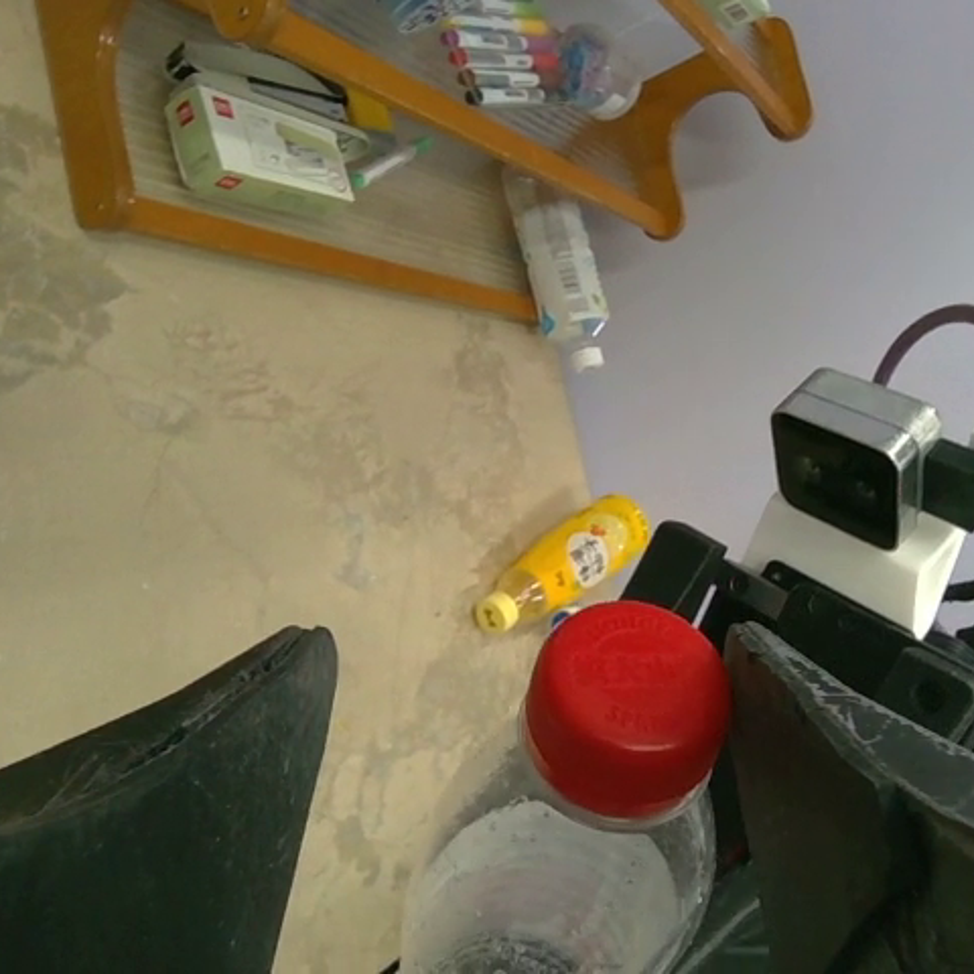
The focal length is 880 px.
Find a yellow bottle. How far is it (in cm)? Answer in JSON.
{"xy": [591, 546], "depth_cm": 75.9}
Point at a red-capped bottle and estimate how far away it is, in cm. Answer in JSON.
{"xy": [561, 883], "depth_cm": 15.9}
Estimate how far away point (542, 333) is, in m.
0.896
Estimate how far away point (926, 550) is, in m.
0.246
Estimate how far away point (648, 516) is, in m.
0.913
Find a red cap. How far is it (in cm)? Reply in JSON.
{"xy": [625, 709], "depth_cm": 13.1}
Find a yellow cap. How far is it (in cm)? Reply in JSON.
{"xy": [496, 609], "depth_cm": 68.4}
